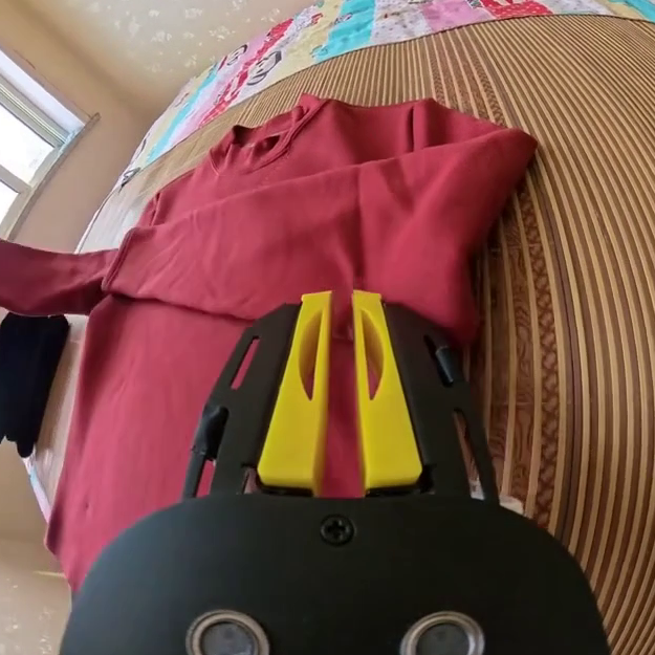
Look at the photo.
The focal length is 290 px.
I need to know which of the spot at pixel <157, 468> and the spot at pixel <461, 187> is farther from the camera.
spot at pixel <157, 468>
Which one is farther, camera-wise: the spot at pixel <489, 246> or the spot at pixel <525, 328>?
spot at pixel <489, 246>
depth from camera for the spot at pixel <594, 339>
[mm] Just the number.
127
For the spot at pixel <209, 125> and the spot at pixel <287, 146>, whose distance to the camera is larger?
spot at pixel <209, 125>
